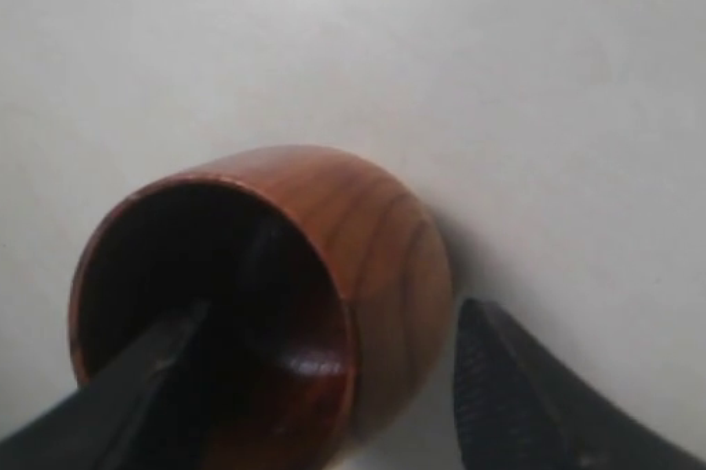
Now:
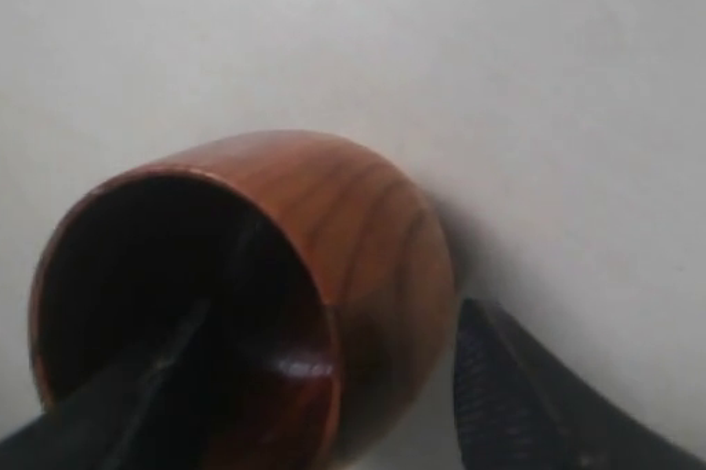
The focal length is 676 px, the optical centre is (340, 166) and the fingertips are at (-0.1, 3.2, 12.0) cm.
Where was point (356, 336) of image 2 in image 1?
[367, 332]
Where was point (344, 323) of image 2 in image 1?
[358, 316]
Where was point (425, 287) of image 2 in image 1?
[426, 293]
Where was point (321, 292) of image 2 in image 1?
[337, 287]
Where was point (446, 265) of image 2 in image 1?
[445, 273]
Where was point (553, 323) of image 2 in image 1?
[543, 329]
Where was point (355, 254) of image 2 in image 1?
[366, 258]
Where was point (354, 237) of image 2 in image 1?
[365, 242]
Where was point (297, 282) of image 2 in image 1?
[312, 281]
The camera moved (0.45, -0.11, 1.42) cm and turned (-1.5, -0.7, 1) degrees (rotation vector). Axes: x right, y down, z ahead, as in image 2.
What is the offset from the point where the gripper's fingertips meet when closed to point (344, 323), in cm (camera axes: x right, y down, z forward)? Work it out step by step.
Match in image 1: (358, 316)
Lens distortion: small
Without the rotation = (358, 316) rotated by (1.5, 0.7, -1) degrees = (369, 297)
Parallax in y = 297 - 323 = -26 px
Pixels from centre = 297 - 166 = 131 px
Depth = (focal length · move down - pixels from centre · move ahead) / parallax = (676 · (-0.11) - 131 · 1.42) / (-26) = (-74.36 - 186.02) / (-26) = -260.38 / (-26) = 10.0 cm
Right of the camera = (x - centre x) · depth / focal length = (344 - 340) · 10.0 / 676 = 0.1 cm
Down from the camera = (y - centre y) · depth / focal length = (323 - 166) · 10.0 / 676 = 2.3 cm
From the fingertips = (right, down, depth) - fingertips = (0.1, 2.3, 10.0) - (-0.1, 3.2, 12.0) = (0.2, -0.9, -2.0) cm
Between the fingers? maybe
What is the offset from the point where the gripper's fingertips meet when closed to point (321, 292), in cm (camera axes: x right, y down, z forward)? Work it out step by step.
Match in image 1: (337, 287)
Lens distortion: small
Without the rotation = (337, 287) rotated by (1.5, 0.7, -1) degrees = (347, 269)
Parallax in x = 347 - 321 = 26 px
Pixels from centre = 347 - 340 = 7 px
Depth = (focal length · move right - pixels from centre · move ahead) / parallax = (676 · 0.45 - 7 · 1.42) / 26 = (304.2 - 9.94) / 26 = 294.26 / 26 = 11.3 cm
Right of the camera = (x - centre x) · depth / focal length = (321 - 340) · 11.3 / 676 = -0.3 cm
Down from the camera = (y - centre y) · depth / focal length = (292 - 166) · 11.3 / 676 = 2.1 cm
From the fingertips = (right, down, depth) - fingertips = (-0.3, 2.1, 11.3) - (-0.1, 3.2, 12.0) = (-0.2, -1.1, -0.7) cm
Between the fingers? maybe
